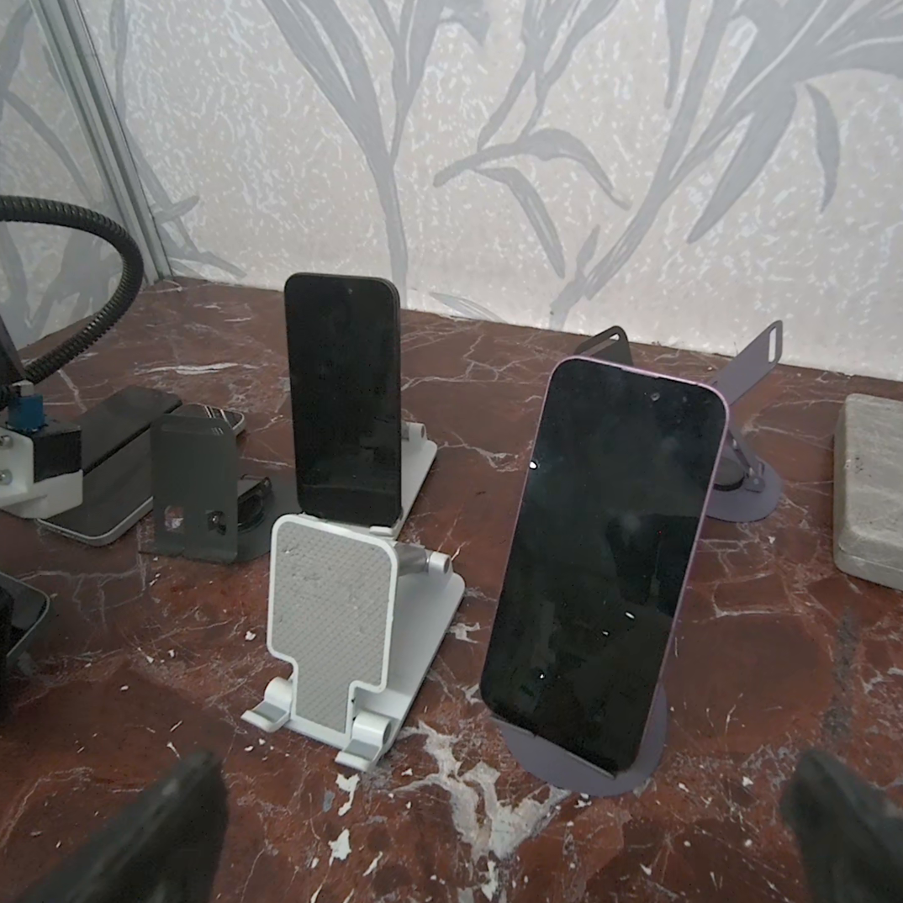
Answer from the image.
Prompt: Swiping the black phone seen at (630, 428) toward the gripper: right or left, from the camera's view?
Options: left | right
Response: left

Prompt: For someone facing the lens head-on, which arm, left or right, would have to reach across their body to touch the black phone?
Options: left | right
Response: right

